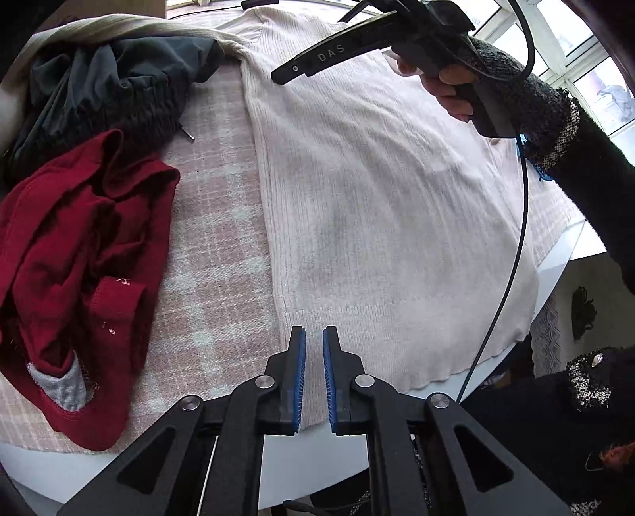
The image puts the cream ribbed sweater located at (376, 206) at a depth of 19 centimeters.
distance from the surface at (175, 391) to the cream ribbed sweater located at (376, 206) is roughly 20 centimeters
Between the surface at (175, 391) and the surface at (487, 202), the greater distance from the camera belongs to the surface at (487, 202).
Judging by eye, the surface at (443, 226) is 22 centimeters from the camera.
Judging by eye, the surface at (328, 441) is 15 centimeters from the camera.
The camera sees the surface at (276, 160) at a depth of 17 centimeters.
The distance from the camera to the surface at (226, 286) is 15 centimeters.
